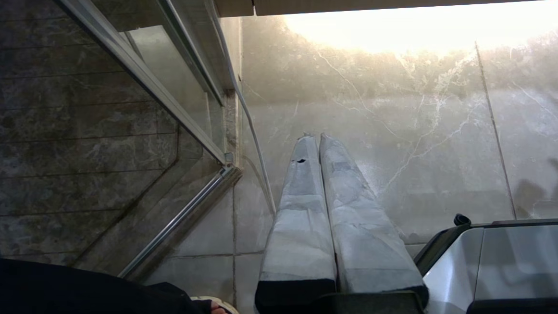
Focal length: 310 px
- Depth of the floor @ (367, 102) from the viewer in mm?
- Approximately 649 mm
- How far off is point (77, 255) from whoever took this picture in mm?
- Approximately 545 mm
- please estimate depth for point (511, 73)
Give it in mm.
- Approximately 649 mm
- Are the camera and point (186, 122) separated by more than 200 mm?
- Yep
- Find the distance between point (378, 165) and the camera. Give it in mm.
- Approximately 613 mm
